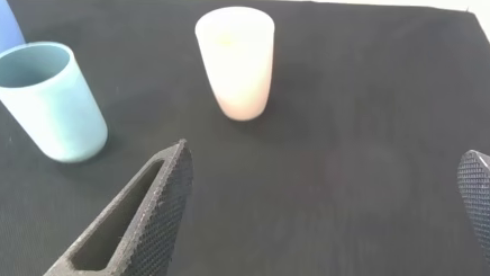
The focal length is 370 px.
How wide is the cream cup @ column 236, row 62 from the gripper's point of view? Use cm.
7.1 cm.

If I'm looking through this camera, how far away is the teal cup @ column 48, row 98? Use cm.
31.6 cm.

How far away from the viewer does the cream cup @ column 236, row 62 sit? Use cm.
35.5 cm.

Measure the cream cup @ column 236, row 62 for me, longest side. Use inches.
4.7 in.

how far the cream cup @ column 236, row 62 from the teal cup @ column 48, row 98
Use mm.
168 mm.

